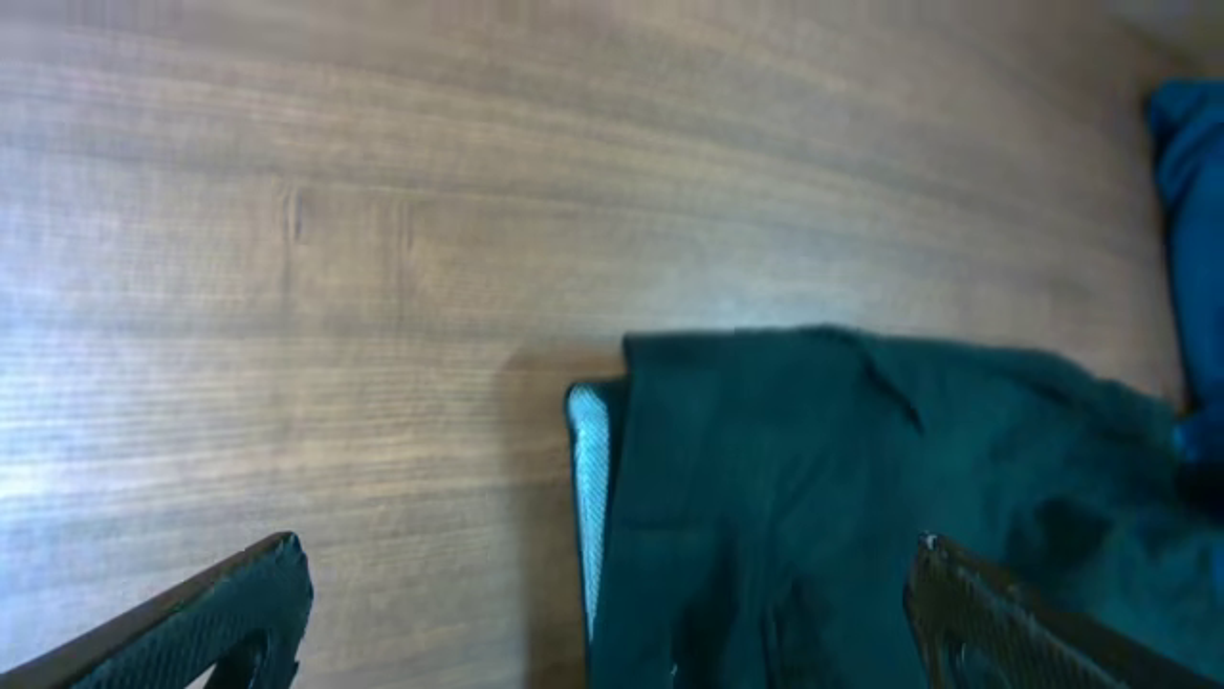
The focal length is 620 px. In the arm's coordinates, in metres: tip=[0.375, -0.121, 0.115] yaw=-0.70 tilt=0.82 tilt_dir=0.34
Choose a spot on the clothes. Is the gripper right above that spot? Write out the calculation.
Clothes: pixel (863, 500)
Where the gripper would land: (425, 523)
Offset right in the image ≈ 0.191 m
Offset up in the image ≈ 0.008 m
Image right, in the arm's axes = (cos(yaw), sin(yaw)) = (cos(-0.70), sin(-0.70)) = (0.765, -0.644)
Image up, in the arm's axes = (-sin(yaw), cos(yaw)) = (0.644, 0.765)
Move = offset right * image right + offset up * image up = 0.191 * (0.765, -0.644) + 0.008 * (0.644, 0.765) = (0.151, -0.117) m
Target = tip + move = (0.375, -0.121) + (0.151, -0.117) = (0.526, -0.238) m
Distance to move = sqrt(0.151^2 + (-0.117)^2) = 0.191 m
Lined up (within 0.02 m)? 0.191 >= 0.02, so no
